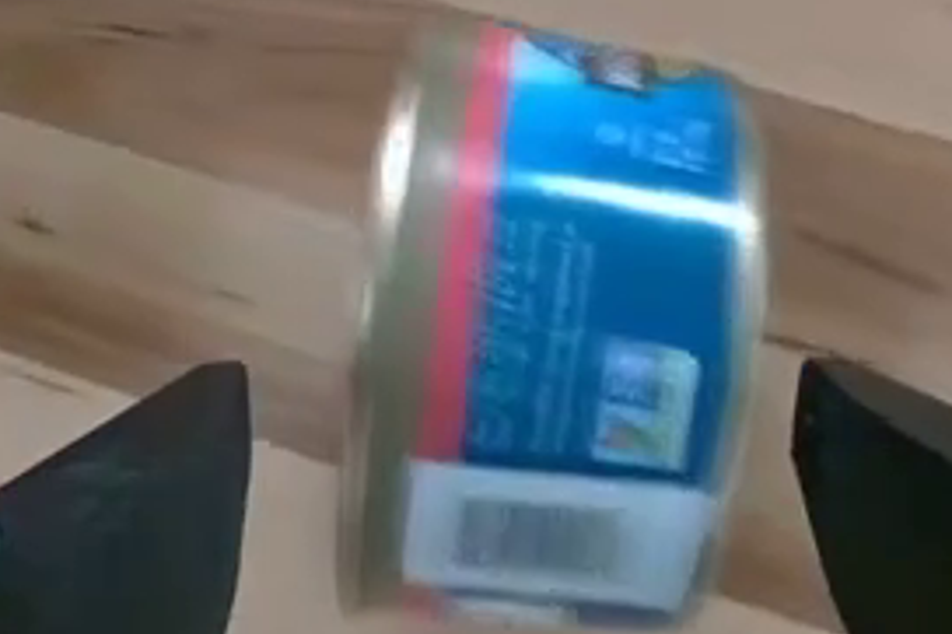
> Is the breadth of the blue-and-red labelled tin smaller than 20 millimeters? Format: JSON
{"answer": false}
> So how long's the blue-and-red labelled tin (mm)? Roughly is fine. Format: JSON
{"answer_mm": 68}
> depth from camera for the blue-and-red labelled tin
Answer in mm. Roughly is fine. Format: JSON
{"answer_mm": 122}
